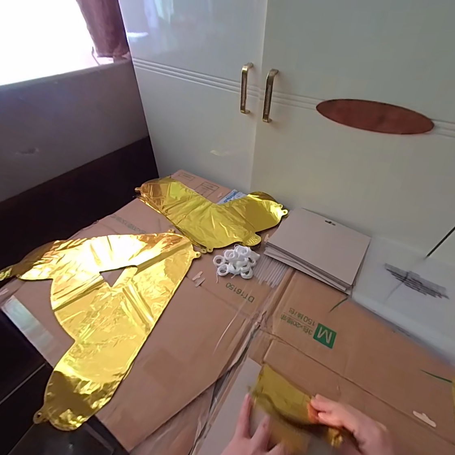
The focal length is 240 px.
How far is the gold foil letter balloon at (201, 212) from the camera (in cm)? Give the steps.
Opposite edges: (135, 189), (287, 214)
Actual size ≈ 43.6 cm
Size in pixels = √((287 - 135)² + (214 - 189)²) = 154 px
Depth = focal length × actual size / size in pixels = 240 × 43.6 / 154 = 67.9 cm
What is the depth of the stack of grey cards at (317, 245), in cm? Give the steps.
Opposite edges: (278, 227), (360, 266)
Actual size ≈ 21.4 cm
Size in pixels = √((360 - 278)² + (266 - 227)²) = 91 px
Depth = focal length × actual size / size in pixels = 240 × 21.4 / 91 = 56.4 cm
